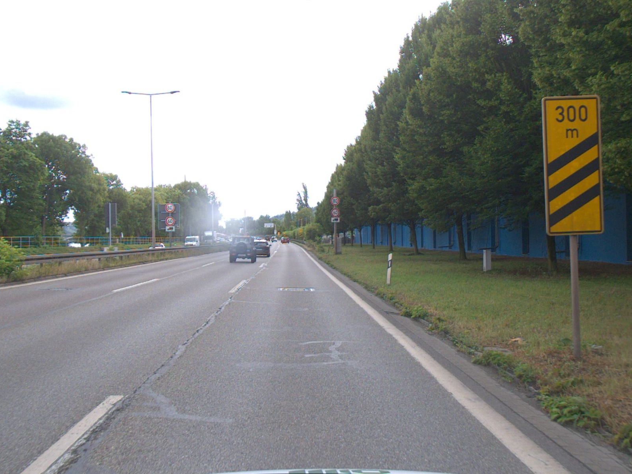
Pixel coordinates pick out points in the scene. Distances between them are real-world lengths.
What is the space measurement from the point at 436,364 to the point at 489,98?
1681 cm

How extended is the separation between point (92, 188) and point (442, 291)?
66683 millimetres

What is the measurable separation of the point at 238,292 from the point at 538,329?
1005 cm

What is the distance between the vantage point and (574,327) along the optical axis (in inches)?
389

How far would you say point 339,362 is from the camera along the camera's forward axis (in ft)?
26.5

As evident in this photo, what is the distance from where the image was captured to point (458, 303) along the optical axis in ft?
46.9

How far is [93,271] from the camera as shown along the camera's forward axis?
28265mm

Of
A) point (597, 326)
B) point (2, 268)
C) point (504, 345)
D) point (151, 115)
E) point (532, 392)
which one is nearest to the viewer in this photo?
point (532, 392)

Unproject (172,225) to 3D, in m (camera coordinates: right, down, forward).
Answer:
(-12.00, -0.89, 52.97)

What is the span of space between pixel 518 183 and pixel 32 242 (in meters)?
67.8

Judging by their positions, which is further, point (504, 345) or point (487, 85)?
point (487, 85)

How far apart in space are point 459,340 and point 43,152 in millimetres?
73461

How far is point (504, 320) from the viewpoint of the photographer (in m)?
11.5

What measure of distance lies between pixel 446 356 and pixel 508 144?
53.0 ft

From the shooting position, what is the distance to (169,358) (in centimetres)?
813

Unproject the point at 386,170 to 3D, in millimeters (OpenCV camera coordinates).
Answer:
(3910, -3510, 35564)

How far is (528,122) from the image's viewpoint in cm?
2109

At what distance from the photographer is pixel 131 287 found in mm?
19691

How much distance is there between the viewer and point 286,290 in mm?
19337

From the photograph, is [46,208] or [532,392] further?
[46,208]

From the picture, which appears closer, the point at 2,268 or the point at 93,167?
the point at 2,268

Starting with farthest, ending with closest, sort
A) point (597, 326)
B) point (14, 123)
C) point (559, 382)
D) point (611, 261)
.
point (14, 123) > point (611, 261) > point (597, 326) > point (559, 382)

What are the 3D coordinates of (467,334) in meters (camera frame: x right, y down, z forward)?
(2.35, 1.44, 9.95)
